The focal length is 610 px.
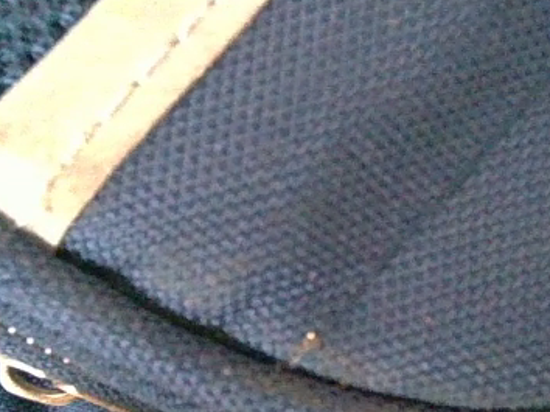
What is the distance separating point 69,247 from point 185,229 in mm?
11

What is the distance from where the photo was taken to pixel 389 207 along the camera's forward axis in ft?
0.203

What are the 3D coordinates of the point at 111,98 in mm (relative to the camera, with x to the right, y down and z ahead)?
(-16, -10, 59)

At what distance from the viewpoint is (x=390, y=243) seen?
6.3 centimetres

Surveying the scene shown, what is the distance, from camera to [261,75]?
6.0 cm

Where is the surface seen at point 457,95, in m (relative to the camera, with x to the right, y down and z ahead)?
(0.018, -0.011, 0.061)

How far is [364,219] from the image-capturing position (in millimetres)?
62

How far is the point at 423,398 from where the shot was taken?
6.0 centimetres

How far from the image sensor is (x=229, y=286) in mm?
60

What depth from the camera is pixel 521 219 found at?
62mm

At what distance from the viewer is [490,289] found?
0.062 m

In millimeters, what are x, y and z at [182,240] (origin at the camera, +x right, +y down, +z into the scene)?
(-9, 3, 60)

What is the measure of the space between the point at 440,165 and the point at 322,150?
1.3 centimetres

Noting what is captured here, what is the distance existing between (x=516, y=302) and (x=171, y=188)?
0.121 feet

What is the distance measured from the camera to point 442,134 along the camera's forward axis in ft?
0.203

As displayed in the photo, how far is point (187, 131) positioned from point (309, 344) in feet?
0.080

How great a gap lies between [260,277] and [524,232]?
28 millimetres
